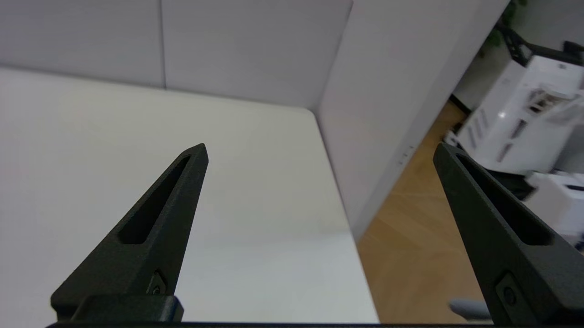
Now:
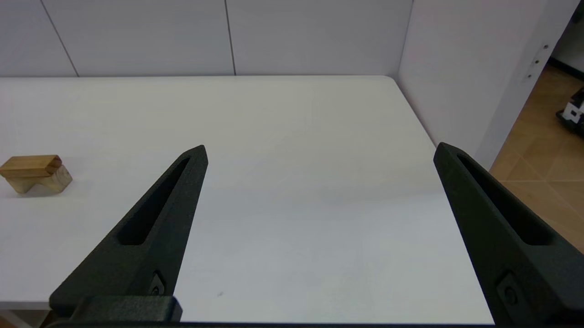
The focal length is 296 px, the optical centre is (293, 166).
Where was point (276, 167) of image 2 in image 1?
[197, 201]
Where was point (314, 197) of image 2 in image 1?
[229, 234]
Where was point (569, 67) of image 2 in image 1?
[456, 98]
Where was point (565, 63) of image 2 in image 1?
[455, 95]
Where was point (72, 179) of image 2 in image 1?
out of view
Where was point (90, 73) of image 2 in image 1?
out of view
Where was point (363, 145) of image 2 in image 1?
[277, 183]
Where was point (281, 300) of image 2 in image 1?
out of view
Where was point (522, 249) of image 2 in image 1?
on the gripper
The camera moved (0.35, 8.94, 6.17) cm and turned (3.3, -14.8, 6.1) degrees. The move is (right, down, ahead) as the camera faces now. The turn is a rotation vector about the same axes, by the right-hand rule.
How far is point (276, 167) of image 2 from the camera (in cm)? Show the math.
Match in image 1: (197, 201)
Lens distortion: small
With the camera's turn undone = (197, 201) rotated by (-3.3, 14.8, -6.1) degrees = (281, 222)
Parallax in y = 222 - 167 = 55 px
Pixels from centre = 222 - 166 = 56 px
Depth = (focal length · move down - pixels from centre · move ahead) / parallax = (296 · 8.94 - 56 · 6.17) / 55 = (2646.24 - 345.52) / 55 = 2300.72 / 55 = 41.8 cm
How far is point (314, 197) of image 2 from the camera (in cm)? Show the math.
Match in image 1: (229, 234)
Lens distortion: small
With the camera's turn undone = (229, 234) rotated by (-3.3, 14.8, -6.1) degrees = (314, 253)
Parallax in y = 253 - 197 = 56 px
Pixels from centre = 253 - 166 = 87 px
Depth = (focal length · move down - pixels from centre · move ahead) / parallax = (296 · 8.94 - 87 · 6.17) / 56 = (2646.24 - 536.79) / 56 = 2109.45 / 56 = 37.7 cm
